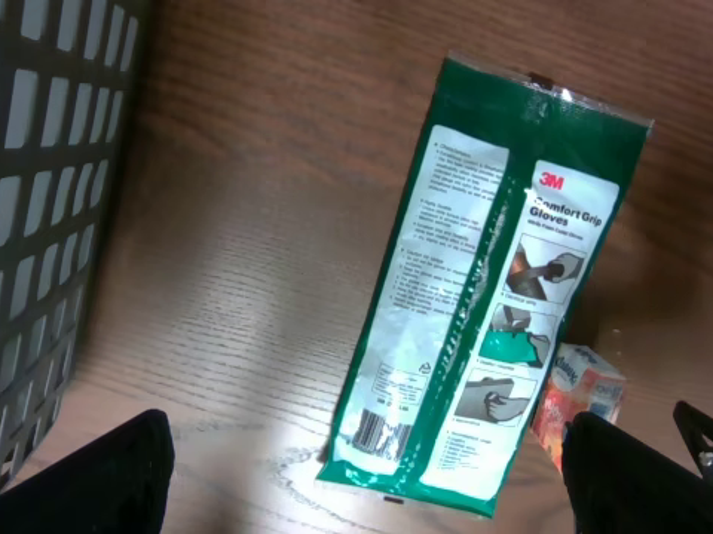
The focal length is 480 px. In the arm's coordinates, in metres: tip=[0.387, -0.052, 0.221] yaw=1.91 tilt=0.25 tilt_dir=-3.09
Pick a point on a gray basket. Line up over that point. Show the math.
Gray basket: pixel (9, 68)
Going straight down, the gripper lands at: (337, 243)
Error right in the image ≈ -0.103 m
Error up in the image ≈ 0.080 m
Image right, in the arm's axes = (cos(yaw), sin(yaw)) = (cos(1.91), sin(1.91)) = (-0.333, 0.943)
Image up, in the arm's axes = (-sin(yaw), cos(yaw)) = (-0.943, -0.333)
Move = error right × image right + error up × image up = -0.103 × (-0.333, 0.943) + 0.080 × (-0.943, -0.333) = (-0.041, -0.124) m
Goal = tip + move = (0.387, -0.052) + (-0.041, -0.124) = (0.346, -0.176) m
Distance to move = √((-0.041)² + (-0.124)²) = 0.131 m
Lined up to begin with (within 0.02 m)? 0.131 ≥ 0.02, so no
